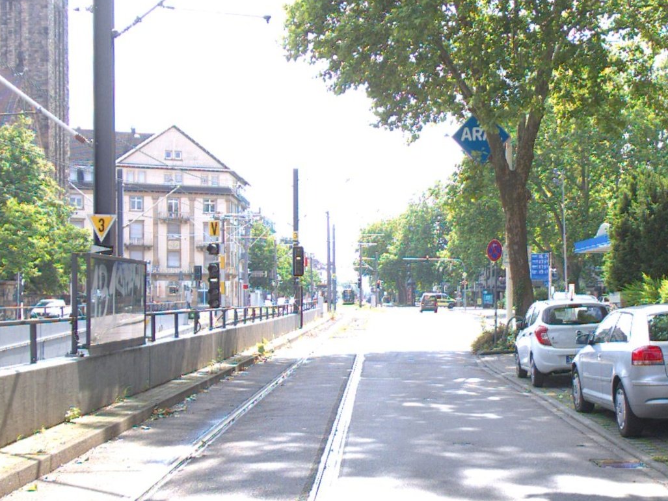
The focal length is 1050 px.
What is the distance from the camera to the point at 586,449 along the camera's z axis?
35.4 ft

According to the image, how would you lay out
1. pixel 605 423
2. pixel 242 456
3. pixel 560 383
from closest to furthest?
pixel 242 456, pixel 605 423, pixel 560 383

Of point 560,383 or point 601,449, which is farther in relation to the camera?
point 560,383

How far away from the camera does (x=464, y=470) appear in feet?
30.7

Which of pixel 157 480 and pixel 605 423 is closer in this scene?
pixel 157 480

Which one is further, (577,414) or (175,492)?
(577,414)

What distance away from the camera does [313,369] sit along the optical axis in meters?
22.9

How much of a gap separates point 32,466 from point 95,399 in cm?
400

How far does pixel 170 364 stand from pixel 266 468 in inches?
334

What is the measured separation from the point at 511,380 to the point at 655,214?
21.4m

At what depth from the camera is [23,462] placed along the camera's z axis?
9125 millimetres

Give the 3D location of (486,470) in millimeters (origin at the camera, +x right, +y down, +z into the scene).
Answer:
(1373, 1884, 9324)

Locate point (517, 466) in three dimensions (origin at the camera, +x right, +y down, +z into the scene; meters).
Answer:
(1.70, 1.91, 9.60)

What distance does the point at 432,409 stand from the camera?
14.5m

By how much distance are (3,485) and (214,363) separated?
1401 centimetres

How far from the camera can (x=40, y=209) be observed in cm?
7440

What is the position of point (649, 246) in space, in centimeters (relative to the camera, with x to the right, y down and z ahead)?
(1201, -16, 3934)

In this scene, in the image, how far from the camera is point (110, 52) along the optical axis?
567 inches

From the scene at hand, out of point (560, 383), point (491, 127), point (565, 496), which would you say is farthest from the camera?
point (491, 127)

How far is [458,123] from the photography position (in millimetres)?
39217

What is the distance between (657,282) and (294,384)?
21.9 meters

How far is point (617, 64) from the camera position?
27995 mm

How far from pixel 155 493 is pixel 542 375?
36.4 feet
